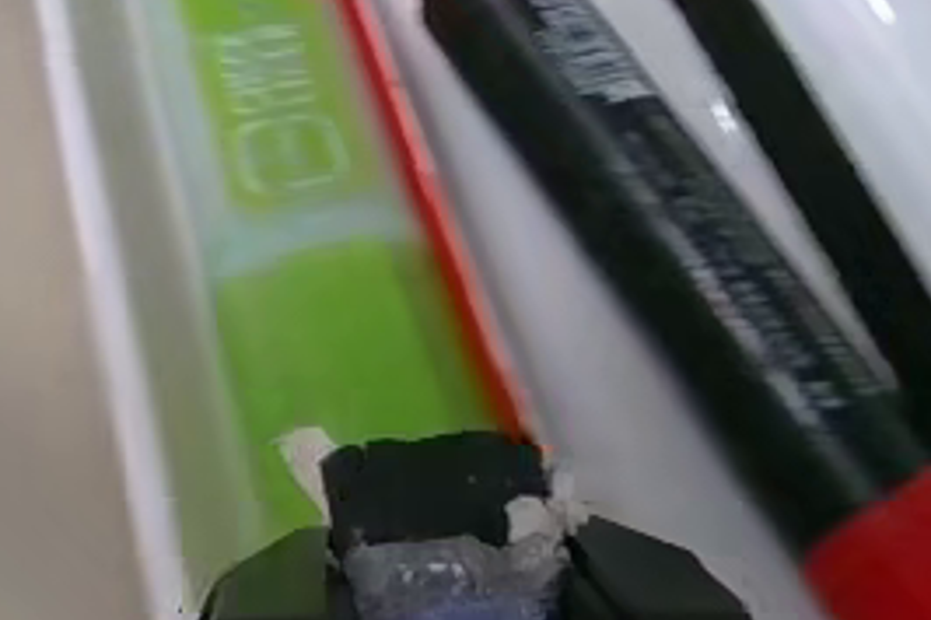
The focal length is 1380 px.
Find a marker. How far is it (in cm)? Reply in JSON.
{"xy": [904, 558], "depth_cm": 12.6}
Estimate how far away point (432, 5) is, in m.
0.172
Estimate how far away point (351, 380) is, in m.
0.142
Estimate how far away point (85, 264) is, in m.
0.164
